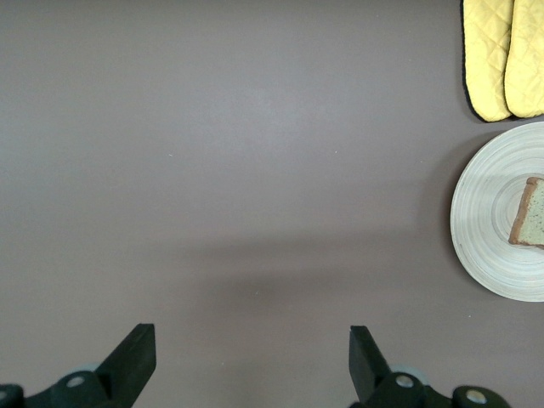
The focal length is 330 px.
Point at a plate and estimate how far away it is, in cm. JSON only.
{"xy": [490, 187], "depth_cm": 54.4}
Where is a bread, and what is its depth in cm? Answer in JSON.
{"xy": [528, 229], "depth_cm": 55.9}
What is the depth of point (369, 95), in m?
0.54
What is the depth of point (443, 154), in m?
0.55
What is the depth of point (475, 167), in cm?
53.3
